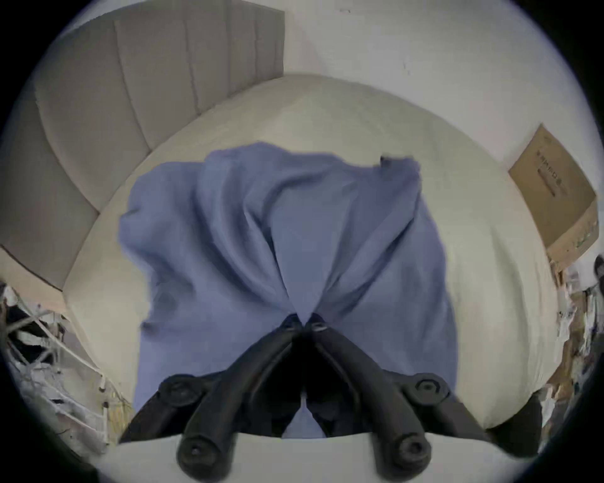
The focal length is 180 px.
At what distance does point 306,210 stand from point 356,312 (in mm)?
107

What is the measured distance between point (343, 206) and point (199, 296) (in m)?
0.163

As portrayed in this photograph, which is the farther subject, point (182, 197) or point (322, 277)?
point (182, 197)

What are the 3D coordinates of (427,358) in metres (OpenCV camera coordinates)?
(0.119, 0.111, 0.119)

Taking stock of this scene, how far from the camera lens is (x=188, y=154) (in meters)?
0.220

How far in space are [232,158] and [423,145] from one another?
1.301 feet

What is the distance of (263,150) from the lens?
0.711 ft

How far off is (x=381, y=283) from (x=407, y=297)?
3.5 cm

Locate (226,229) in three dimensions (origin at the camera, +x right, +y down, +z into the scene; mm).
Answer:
(-68, -12, 153)

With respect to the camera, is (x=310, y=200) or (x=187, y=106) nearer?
(x=310, y=200)

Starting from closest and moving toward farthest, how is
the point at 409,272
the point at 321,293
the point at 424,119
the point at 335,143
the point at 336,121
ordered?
the point at 321,293 → the point at 409,272 → the point at 335,143 → the point at 336,121 → the point at 424,119

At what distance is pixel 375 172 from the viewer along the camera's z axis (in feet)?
0.700

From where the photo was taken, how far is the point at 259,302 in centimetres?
13.8

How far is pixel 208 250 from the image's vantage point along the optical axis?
147 millimetres

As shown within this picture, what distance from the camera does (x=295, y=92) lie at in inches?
15.19

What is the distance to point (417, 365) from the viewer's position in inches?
4.56

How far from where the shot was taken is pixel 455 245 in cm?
17.7

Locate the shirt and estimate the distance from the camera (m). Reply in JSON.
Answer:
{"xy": [293, 228], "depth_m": 0.161}
